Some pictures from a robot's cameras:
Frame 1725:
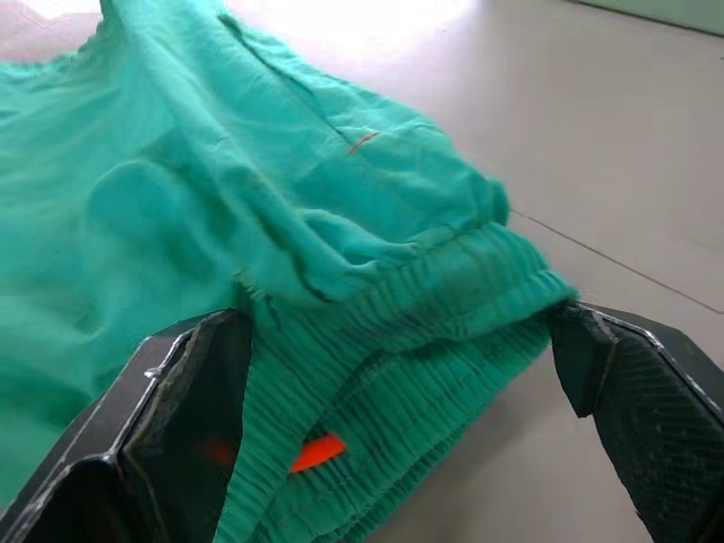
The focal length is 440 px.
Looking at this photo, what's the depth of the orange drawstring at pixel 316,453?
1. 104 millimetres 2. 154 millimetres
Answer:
1
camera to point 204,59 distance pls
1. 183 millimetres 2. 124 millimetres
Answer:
1
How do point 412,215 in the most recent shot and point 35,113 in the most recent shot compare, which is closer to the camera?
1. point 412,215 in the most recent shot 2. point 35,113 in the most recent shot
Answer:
1
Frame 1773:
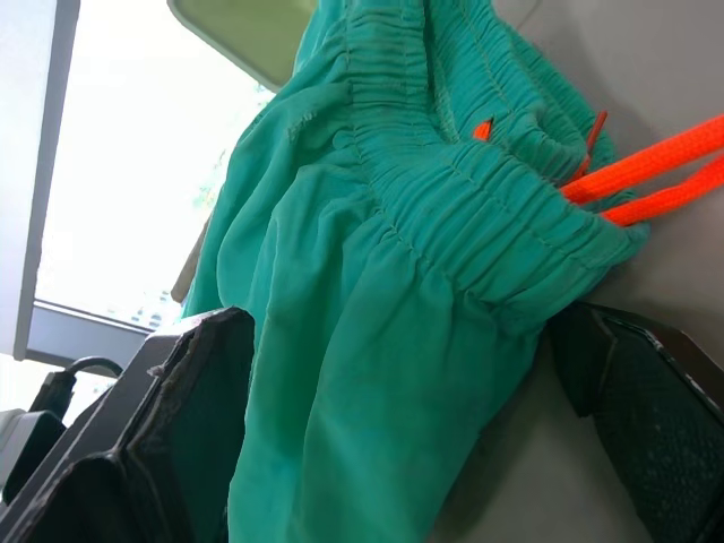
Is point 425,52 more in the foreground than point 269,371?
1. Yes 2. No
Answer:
2
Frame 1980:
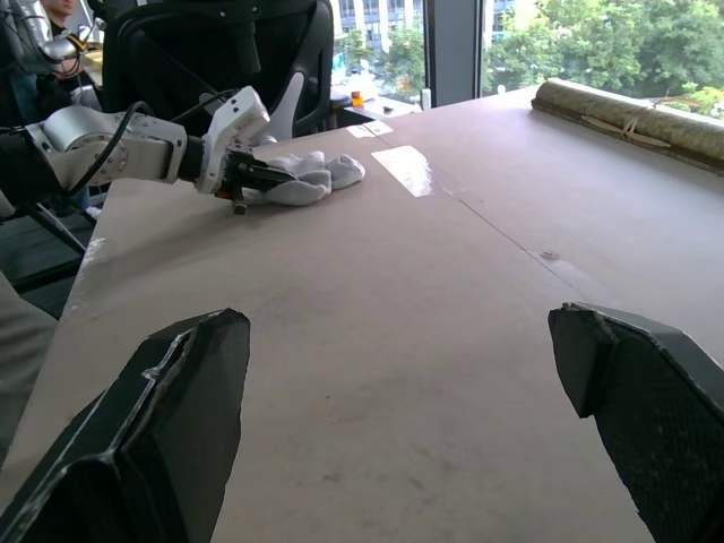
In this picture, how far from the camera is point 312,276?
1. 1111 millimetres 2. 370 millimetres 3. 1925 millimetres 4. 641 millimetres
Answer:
2
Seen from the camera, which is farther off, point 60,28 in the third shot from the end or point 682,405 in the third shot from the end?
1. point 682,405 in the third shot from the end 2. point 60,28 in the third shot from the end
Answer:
2
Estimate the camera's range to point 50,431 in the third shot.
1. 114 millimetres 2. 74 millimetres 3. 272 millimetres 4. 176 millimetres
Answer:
3
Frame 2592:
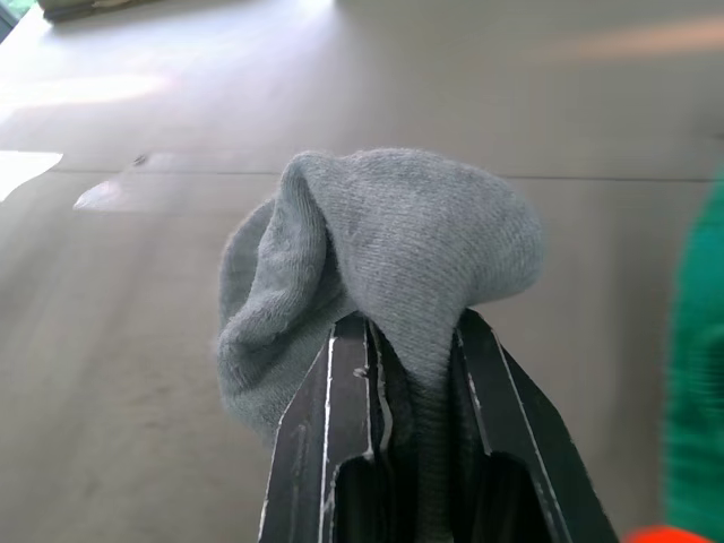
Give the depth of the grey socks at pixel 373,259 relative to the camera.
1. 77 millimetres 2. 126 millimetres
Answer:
1
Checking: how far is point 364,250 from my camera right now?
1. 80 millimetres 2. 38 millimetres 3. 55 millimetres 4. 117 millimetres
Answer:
1
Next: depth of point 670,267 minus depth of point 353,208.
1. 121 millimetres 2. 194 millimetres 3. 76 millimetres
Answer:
3
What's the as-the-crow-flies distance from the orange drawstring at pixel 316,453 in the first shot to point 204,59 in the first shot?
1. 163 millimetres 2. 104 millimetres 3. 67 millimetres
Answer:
1
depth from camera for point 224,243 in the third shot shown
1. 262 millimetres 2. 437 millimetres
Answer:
2
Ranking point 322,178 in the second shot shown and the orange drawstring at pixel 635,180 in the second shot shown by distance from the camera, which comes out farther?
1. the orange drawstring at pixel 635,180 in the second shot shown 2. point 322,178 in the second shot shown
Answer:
2
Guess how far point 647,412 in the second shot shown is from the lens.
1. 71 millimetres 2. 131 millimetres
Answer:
1
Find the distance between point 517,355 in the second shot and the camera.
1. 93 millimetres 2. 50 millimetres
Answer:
1
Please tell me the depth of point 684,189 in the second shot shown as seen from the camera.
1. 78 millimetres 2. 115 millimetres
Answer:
1
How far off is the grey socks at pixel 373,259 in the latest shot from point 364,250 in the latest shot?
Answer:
4 millimetres.
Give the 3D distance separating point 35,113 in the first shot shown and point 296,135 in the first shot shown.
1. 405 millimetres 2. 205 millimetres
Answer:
2
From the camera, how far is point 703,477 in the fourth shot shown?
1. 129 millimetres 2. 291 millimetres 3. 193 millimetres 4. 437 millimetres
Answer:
1
